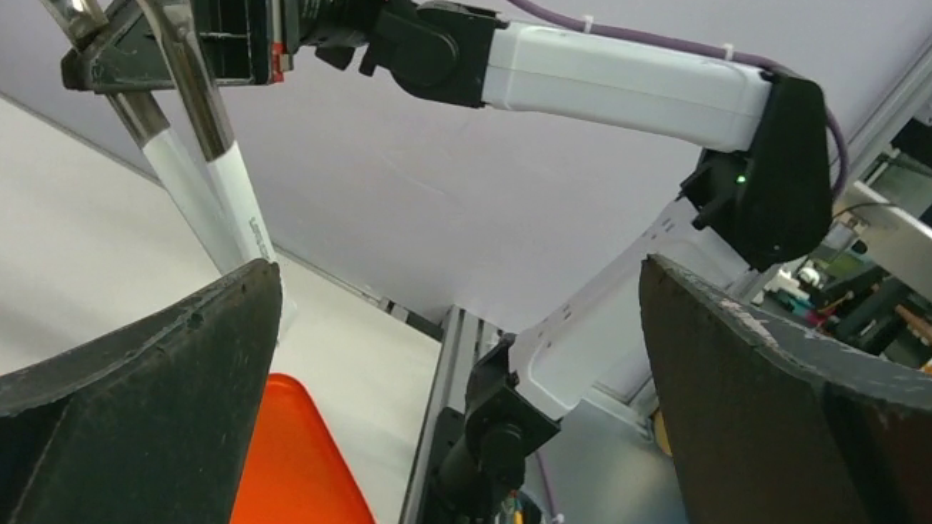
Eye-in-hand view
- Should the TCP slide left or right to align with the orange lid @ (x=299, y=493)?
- The orange lid @ (x=299, y=493)? left.
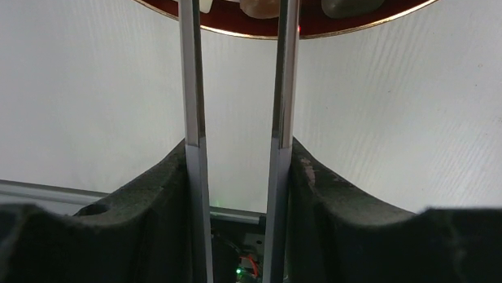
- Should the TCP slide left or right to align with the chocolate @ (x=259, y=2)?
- The chocolate @ (x=259, y=2)? right.
